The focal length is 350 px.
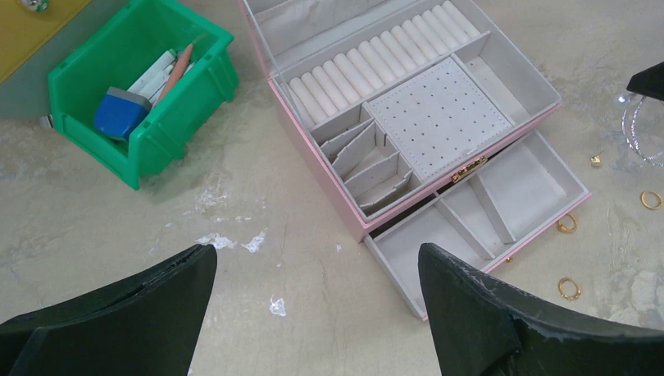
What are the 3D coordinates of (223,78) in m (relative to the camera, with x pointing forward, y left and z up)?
(0.382, 0.118, 0.118)

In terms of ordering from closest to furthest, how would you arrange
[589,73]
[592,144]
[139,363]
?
[139,363] → [592,144] → [589,73]

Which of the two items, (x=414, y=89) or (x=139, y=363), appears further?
(x=414, y=89)

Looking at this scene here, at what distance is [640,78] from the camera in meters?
0.27

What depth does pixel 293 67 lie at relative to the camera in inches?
13.53

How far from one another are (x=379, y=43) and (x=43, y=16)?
31.0 cm

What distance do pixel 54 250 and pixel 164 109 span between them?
0.20m

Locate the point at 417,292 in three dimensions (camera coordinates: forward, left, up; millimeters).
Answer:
(349, -85, -104)

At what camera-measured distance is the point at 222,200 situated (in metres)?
0.38

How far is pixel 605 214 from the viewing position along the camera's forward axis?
37.9 centimetres

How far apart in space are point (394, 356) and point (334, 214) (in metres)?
0.15

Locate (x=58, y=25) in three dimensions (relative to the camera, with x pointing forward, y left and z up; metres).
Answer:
(0.327, 0.254, 0.151)

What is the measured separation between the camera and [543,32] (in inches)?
17.86

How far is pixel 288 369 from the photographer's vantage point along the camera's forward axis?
332mm

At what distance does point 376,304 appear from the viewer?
1.150 feet

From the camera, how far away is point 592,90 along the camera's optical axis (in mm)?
427

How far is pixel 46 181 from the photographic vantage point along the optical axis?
15.29 inches

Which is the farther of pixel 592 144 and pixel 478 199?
pixel 592 144

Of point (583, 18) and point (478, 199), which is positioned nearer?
point (478, 199)

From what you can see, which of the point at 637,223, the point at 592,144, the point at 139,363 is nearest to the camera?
the point at 139,363

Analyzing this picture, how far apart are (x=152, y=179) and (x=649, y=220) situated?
547mm

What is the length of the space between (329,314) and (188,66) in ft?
1.07

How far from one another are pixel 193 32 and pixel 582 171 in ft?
1.51
